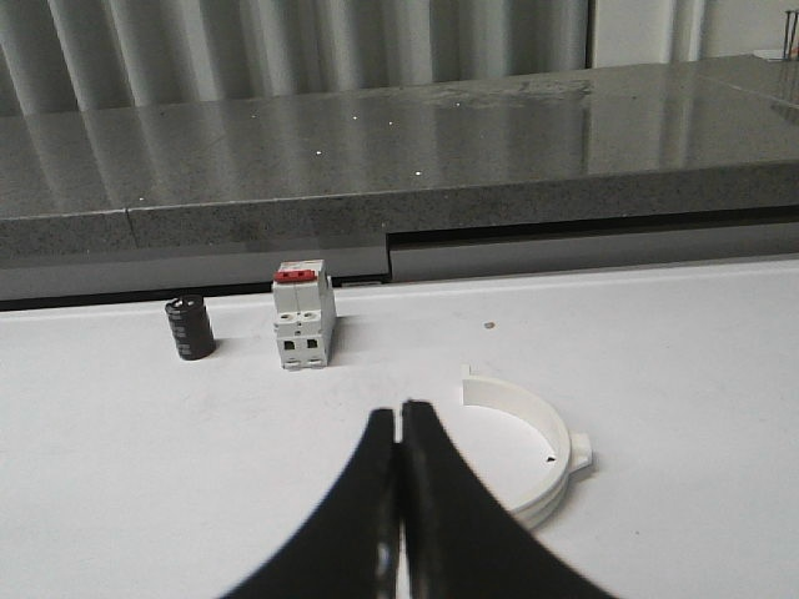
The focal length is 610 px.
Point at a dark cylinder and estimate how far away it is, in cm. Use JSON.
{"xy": [187, 315], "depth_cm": 48.6}
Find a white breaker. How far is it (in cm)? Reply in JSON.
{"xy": [301, 287], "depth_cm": 46.3}
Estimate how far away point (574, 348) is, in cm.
47.0
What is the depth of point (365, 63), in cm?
106.0
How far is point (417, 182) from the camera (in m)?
0.557
